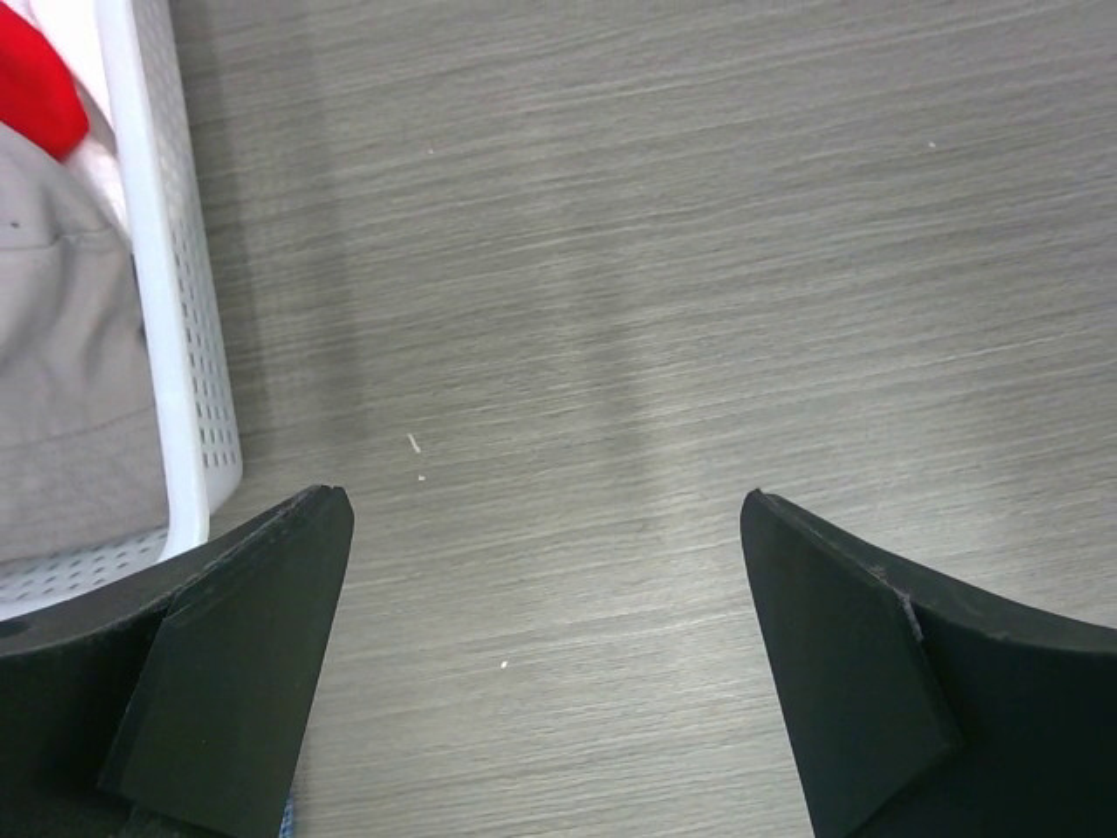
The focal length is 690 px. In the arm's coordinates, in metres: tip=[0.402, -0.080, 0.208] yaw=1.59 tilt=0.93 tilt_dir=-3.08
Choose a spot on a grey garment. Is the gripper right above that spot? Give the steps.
Grey garment: pixel (79, 432)
Going straight down, the gripper lands at: (566, 477)
Gap right in the picture ≈ -0.203 m
Gap up in the picture ≈ 0.020 m
Picture right, in the arm's axes = (cos(yaw), sin(yaw)) = (cos(1.59), sin(1.59)) = (-0.019, 1.000)
Picture up, in the arm's axes = (-sin(yaw), cos(yaw)) = (-1.000, -0.019)
Move = gap right * picture right + gap up * picture up = -0.203 * (-0.019, 1.000) + 0.020 * (-1.000, -0.019) = (-0.016, -0.203) m
New position = tip + move = (0.402, -0.080) + (-0.016, -0.203) = (0.386, -0.283) m
Distance to move = sqrt((-0.016)^2 + (-0.203)^2) = 0.204 m
Lined up (within 0.02 m)? 0.204 >= 0.02, so no
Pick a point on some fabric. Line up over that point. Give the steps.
Fabric: pixel (41, 105)
Going straight down, the gripper lands at: (566, 477)
Gap right in the picture ≈ -0.199 m
Gap up in the picture ≈ 0.145 m
Picture right, in the arm's axes = (cos(yaw), sin(yaw)) = (cos(1.59), sin(1.59)) = (-0.019, 1.000)
Picture up, in the arm's axes = (-sin(yaw), cos(yaw)) = (-1.000, -0.019)
Move = gap right * picture right + gap up * picture up = -0.199 * (-0.019, 1.000) + 0.145 * (-1.000, -0.019) = (-0.141, -0.202) m
New position = tip + move = (0.402, -0.080) + (-0.141, -0.202) = (0.261, -0.282) m
Distance to move = sqrt((-0.141)^2 + (-0.202)^2) = 0.246 m
Lined up before moving (within 0.02 m)? 0.246 >= 0.02, so no
